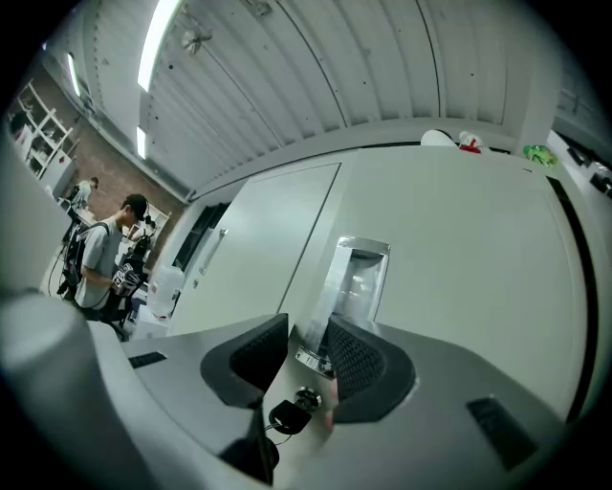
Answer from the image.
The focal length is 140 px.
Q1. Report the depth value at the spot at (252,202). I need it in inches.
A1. Its depth is about 11.1in.

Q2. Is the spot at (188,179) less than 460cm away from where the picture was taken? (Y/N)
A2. Y

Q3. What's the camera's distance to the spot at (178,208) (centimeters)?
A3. It's roughly 322.0cm from the lens.

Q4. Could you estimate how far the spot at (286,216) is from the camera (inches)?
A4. The depth is 8.0in.

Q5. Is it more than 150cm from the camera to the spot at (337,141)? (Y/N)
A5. N

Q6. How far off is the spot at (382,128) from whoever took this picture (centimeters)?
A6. It's about 79.9cm away.

